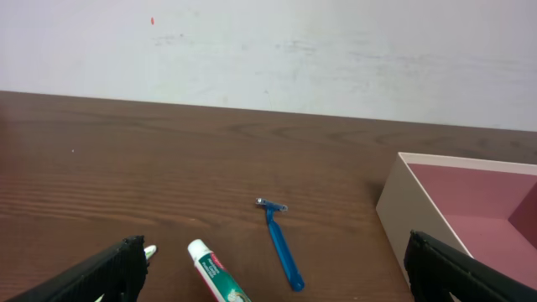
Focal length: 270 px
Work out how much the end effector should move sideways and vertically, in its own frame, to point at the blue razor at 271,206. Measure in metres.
0.001 metres to the right, then 0.146 metres down.

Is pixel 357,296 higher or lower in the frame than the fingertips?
Lower.

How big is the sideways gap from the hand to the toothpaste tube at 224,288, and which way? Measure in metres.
0.039 metres to the left.

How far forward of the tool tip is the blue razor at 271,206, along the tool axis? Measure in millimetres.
Approx. 213 millimetres.

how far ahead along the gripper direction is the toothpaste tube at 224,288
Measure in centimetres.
Approx. 8.8 centimetres.

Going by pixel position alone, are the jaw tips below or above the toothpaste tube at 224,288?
Above.

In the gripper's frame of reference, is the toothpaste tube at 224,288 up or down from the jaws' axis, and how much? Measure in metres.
0.138 metres down.

